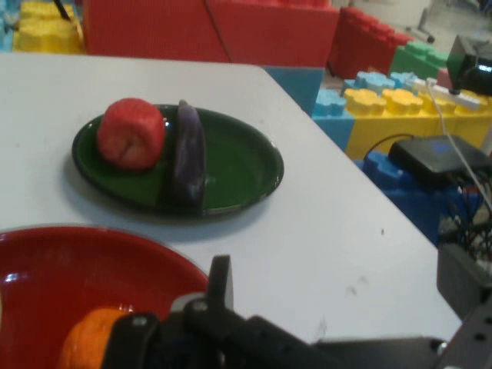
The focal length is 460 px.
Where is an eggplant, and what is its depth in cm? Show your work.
Location: (190, 159)
Edges: (175, 152), (205, 155)
Size in pixels = √((205 - 175)² + (155 - 152)²) = 30 px
True size ≈ 3.1 cm
Depth = focal length × true size / size in pixels = 460 × 3.1 / 30 = 47.5 cm
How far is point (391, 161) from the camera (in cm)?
110.8
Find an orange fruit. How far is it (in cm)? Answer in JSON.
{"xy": [84, 346], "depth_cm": 26.3}
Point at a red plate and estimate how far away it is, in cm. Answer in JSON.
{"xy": [62, 272], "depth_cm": 35.8}
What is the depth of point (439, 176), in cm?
103.6
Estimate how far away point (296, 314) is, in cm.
37.9
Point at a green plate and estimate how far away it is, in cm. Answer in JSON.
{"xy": [244, 164], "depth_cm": 54.8}
